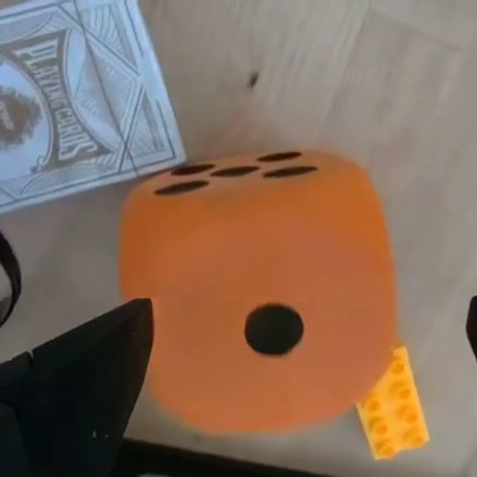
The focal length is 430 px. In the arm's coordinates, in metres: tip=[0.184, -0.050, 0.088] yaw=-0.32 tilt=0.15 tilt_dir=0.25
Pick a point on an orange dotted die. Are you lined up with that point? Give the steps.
Orange dotted die: pixel (256, 249)
Where the gripper would land: (301, 296)
Gap right in the picture ≈ -0.013 m
Gap up in the picture ≈ 0.015 m
Picture right, in the arm's axes = (cos(yaw), sin(yaw)) = (cos(-0.32), sin(-0.32)) = (0.949, -0.315)
Picture up, in the arm's axes = (-sin(yaw), cos(yaw)) = (0.315, 0.949)
Move = gap right * picture right + gap up * picture up = -0.013 * (0.949, -0.315) + 0.015 * (0.315, 0.949) = (-0.008, 0.018) m
Target = tip + move = (0.184, -0.050) + (-0.008, 0.018) = (0.176, -0.032) m
Length of the move = sqrt((-0.008)^2 + 0.018^2) = 0.01970 m
Lined up (within 0.02 m)? 0.01970 < 0.02, so yes
